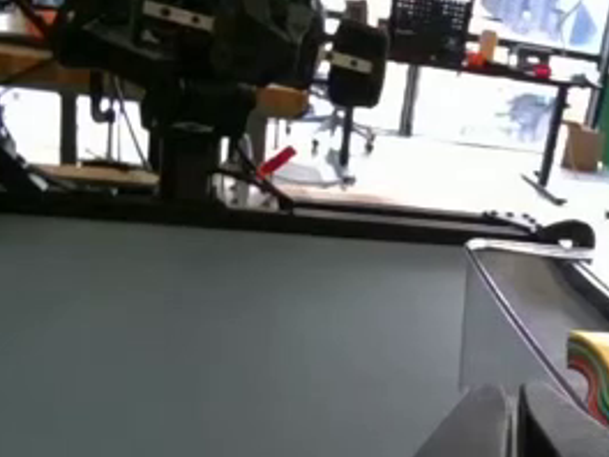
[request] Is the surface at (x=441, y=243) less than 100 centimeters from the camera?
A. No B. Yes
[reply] B.
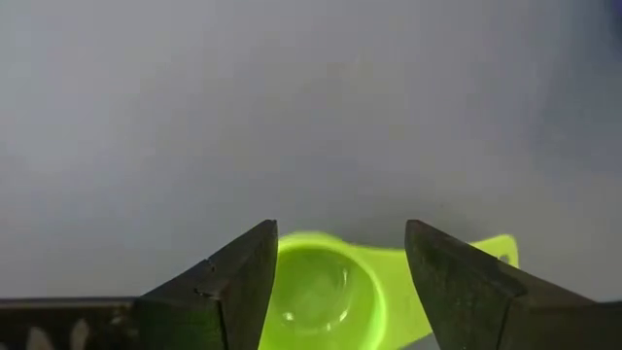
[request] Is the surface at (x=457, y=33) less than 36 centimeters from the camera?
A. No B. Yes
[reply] B.
